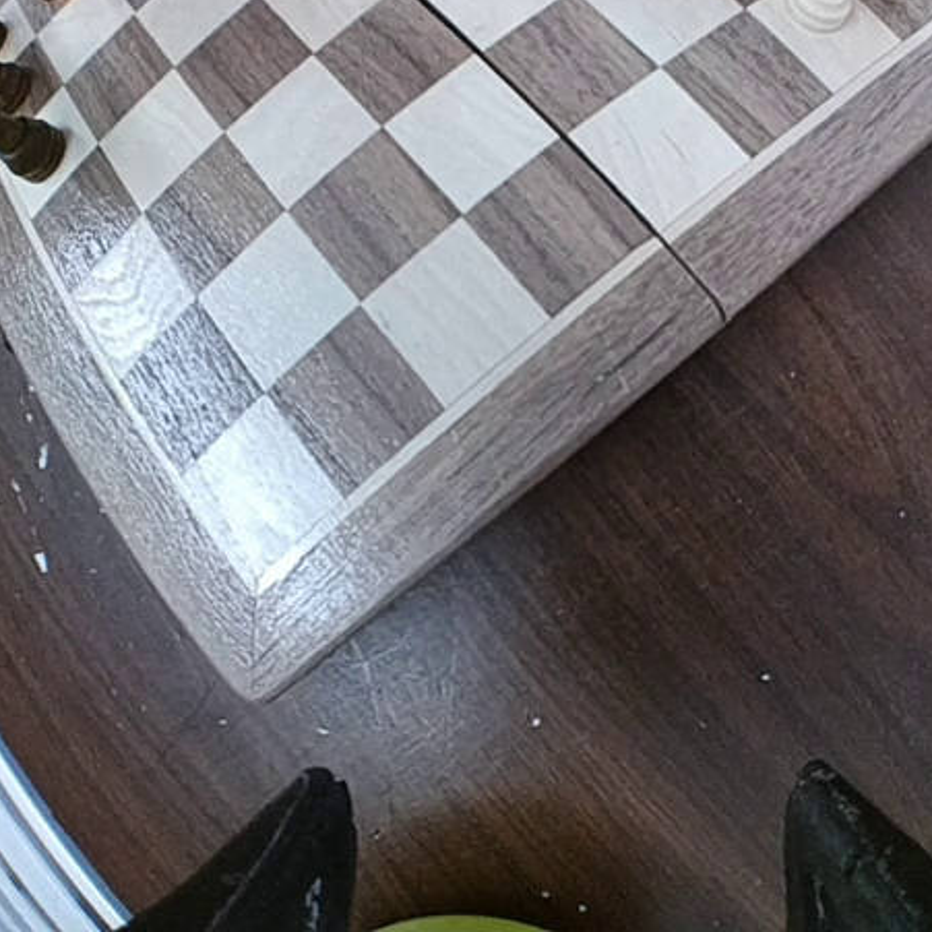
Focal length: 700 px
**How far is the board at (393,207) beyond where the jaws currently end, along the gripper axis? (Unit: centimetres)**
9.3 cm.

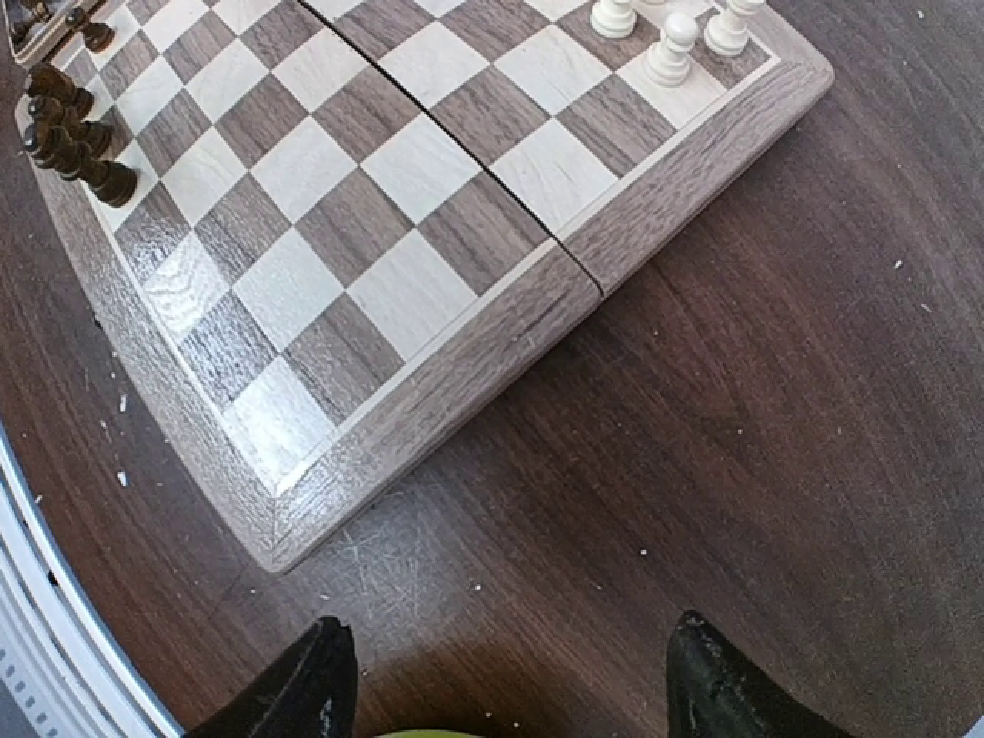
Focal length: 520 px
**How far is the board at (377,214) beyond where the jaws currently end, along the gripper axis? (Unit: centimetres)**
10.1 cm.

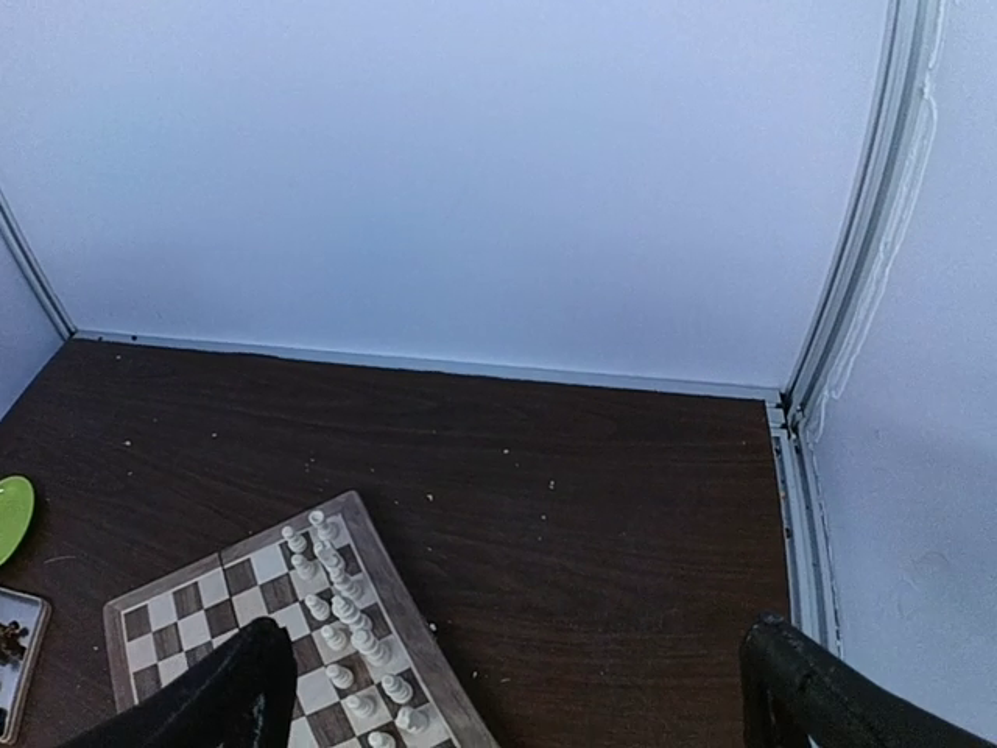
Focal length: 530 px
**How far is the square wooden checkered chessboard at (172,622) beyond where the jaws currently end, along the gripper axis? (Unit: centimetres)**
17.8 cm.

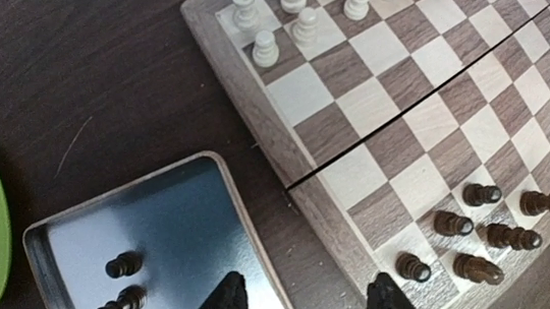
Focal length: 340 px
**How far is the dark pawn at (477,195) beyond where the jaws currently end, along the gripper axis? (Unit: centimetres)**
8.5 cm.

